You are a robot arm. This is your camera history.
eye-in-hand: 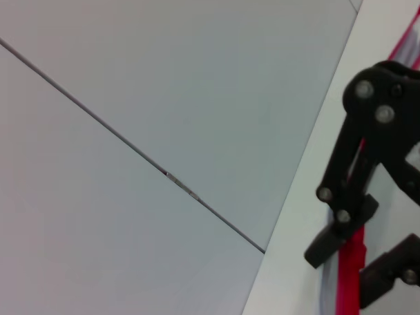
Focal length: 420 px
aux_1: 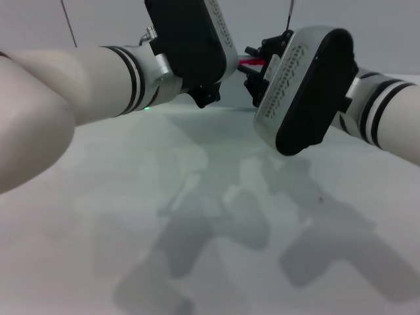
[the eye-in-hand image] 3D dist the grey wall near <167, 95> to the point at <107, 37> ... 7.6 centimetres.
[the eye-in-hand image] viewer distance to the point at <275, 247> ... 49.0 centimetres.
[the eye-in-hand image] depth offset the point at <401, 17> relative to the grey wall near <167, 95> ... 18.5 centimetres.
